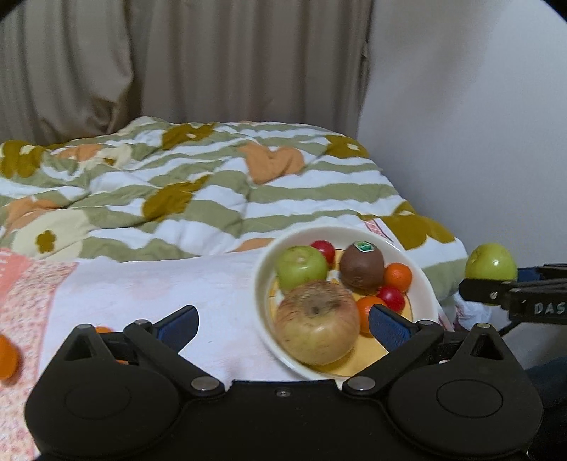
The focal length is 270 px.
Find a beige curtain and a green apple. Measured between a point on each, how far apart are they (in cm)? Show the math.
Beige curtain: pixel (184, 60), depth ≈ 94.8 cm
Green apple: pixel (301, 268), depth ≈ 24.8 cm
Offset in the image plane ≈ 101.1 cm
Depth offset = 94.8 - 24.8 = 70.0 cm
Straight-line distance = √(offset in the image plane² + depth offset²) = √(101.1² + 70.0²) = 123.0 cm
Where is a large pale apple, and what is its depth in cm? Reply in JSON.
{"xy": [315, 328], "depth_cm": 19.2}
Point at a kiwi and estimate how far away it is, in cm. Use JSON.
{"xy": [362, 270], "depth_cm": 27.1}
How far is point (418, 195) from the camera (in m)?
0.913
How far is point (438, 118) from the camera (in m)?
0.720
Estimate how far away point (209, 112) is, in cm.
117.6
